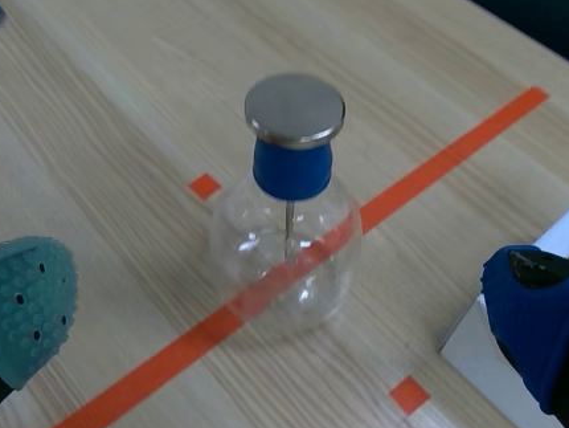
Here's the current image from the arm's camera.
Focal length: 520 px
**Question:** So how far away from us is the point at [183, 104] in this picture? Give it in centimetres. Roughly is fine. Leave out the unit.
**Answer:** 47

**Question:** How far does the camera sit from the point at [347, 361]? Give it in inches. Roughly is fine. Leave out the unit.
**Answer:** 13

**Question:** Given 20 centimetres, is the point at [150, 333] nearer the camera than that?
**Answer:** No.

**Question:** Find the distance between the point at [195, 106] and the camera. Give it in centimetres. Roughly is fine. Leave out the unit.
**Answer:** 47

